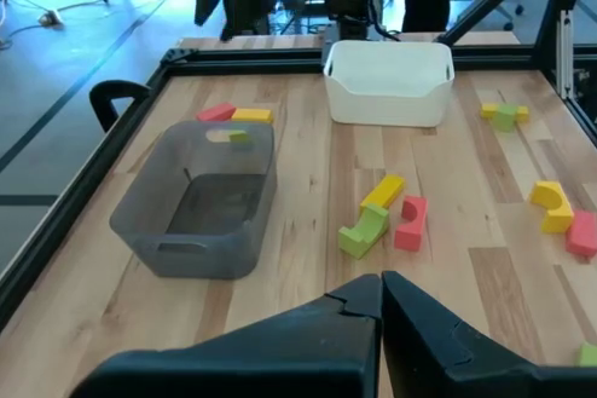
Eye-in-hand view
When shrinking the frame from the left edge only, which survives the crop longest, the green block at (358, 237) or the yellow block at (549, 197)?
1) the yellow block
2) the green block

1

A point further along the ray from the yellow block at (549, 197) past the red block at (409, 230) lies on which side of the red block at (409, 230), right or left?
1) left
2) right

1

After spinning the image a full circle, would the red block at (409, 230) lie right or left of centre?
1) right
2) left

1

